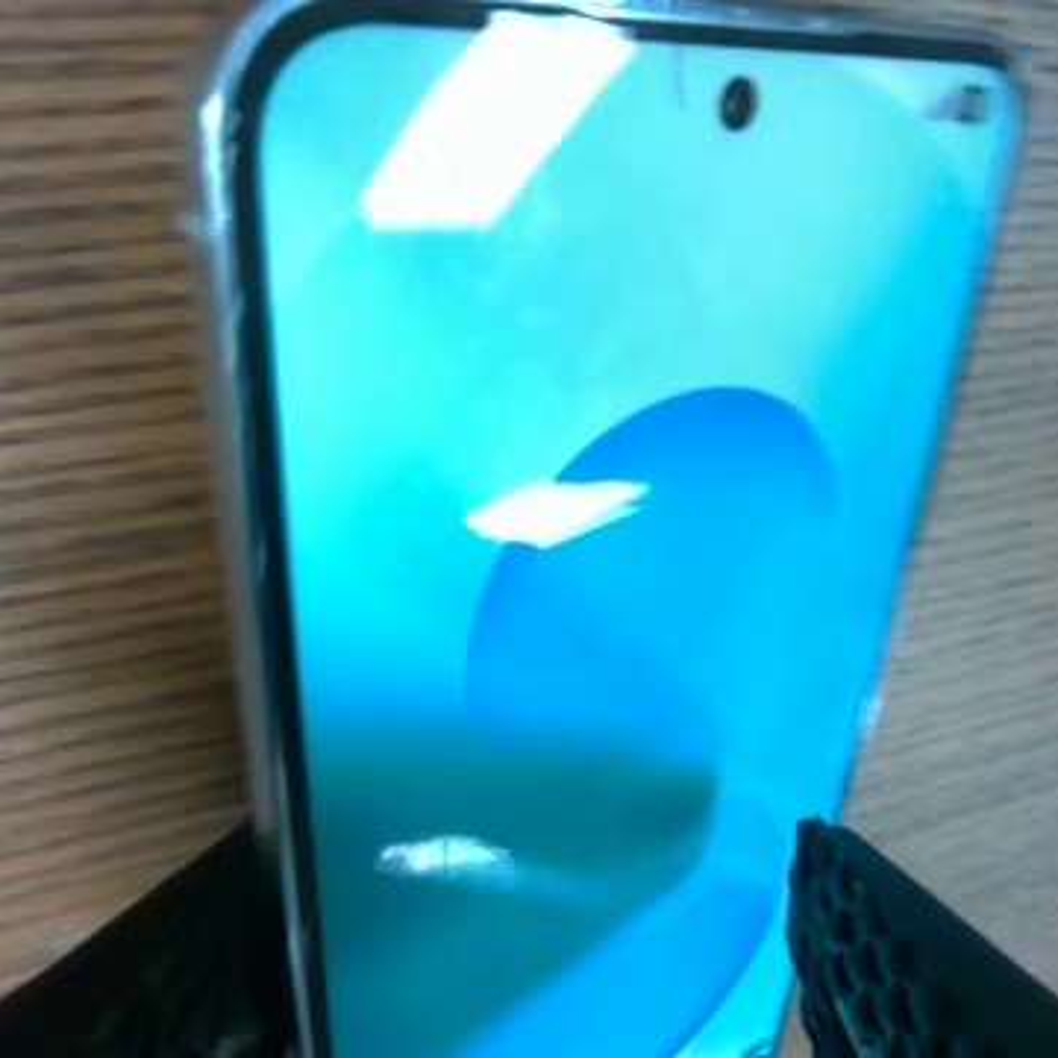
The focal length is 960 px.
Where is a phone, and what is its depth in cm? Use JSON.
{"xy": [598, 230], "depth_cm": 7.3}
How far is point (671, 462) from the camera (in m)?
0.083
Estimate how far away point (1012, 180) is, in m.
0.099
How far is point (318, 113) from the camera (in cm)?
6.3
